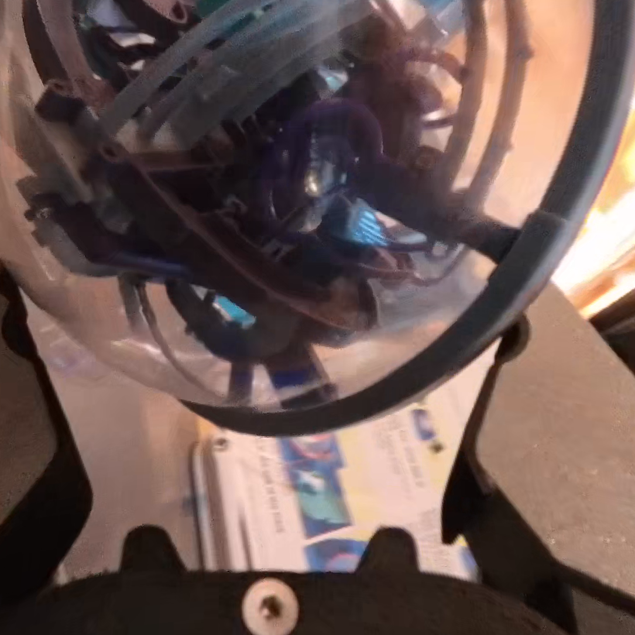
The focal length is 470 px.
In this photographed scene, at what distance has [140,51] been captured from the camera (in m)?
0.080

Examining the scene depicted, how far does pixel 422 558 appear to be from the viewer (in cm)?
41.7

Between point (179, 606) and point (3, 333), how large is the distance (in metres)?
0.067

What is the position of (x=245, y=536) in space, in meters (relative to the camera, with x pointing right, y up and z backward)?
(-0.059, -0.166, -0.369)

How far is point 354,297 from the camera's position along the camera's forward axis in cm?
9.1

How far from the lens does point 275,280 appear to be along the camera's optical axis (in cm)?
8.9

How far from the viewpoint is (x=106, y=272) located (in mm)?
90

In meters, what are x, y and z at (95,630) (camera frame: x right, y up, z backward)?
(-0.023, -0.032, -0.048)

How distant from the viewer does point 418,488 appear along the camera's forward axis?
1.445 ft

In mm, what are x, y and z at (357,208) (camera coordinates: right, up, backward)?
(7, 20, -87)

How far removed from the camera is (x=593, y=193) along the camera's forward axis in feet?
0.272

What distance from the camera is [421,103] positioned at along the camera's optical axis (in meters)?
0.083

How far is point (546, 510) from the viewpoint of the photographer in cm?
7.0
